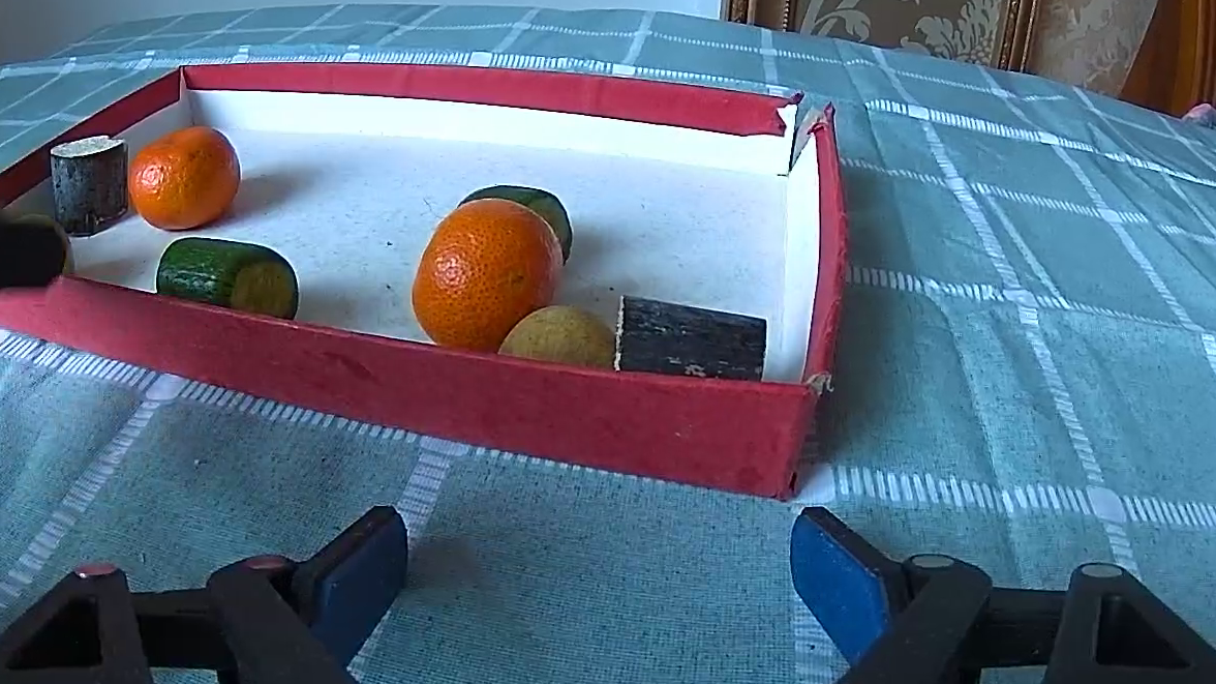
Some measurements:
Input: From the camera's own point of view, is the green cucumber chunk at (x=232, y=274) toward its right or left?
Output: left
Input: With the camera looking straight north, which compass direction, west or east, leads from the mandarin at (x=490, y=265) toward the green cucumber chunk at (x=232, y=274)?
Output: west
